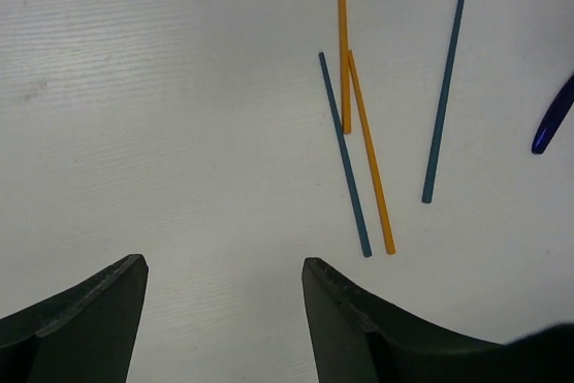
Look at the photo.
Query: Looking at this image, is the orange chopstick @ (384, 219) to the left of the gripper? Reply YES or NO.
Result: NO
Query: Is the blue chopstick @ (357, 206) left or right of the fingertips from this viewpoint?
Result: right
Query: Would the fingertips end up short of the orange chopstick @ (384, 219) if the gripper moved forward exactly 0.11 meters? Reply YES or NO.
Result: YES
